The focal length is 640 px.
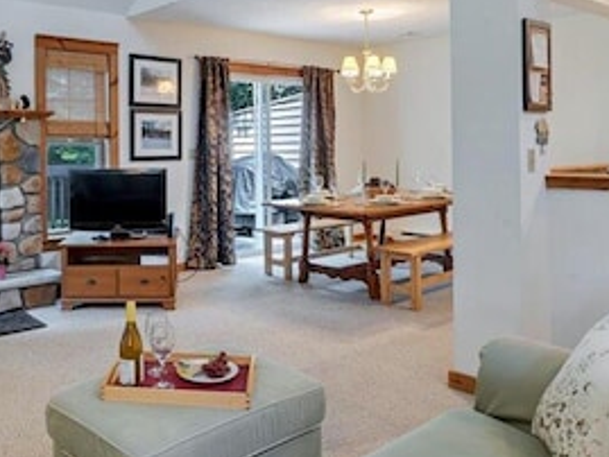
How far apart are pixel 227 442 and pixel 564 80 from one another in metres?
5.39

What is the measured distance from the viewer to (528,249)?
3.40 metres

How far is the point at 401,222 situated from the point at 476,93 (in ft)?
15.6

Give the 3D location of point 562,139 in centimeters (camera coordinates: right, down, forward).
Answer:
(235, -89, 640)

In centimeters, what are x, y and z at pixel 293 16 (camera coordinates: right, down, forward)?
(-12, -200, 583)

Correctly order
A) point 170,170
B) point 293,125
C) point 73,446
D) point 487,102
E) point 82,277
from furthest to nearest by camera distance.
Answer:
point 293,125
point 170,170
point 82,277
point 487,102
point 73,446

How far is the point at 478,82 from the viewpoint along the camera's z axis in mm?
3314

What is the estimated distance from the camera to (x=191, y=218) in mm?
6346

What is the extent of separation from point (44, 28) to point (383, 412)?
4.04m

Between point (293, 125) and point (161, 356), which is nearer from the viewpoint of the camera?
point (161, 356)

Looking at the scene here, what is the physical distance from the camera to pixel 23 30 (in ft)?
16.0

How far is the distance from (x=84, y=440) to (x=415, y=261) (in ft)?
11.3

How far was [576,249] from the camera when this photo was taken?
3.51m

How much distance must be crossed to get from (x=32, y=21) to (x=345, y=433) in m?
4.08

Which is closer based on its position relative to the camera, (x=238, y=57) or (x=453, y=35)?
(x=453, y=35)

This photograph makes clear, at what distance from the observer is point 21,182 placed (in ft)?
16.2

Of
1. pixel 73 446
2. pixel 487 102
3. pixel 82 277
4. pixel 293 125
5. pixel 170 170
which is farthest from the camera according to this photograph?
pixel 293 125

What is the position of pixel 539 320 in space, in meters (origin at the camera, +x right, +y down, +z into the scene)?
(1.13, 0.43, 3.53)

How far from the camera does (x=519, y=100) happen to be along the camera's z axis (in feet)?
10.5

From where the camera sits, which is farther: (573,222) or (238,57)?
(238,57)

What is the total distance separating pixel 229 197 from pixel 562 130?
10.6 feet

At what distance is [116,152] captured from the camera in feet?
18.8

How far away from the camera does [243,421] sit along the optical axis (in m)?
2.12
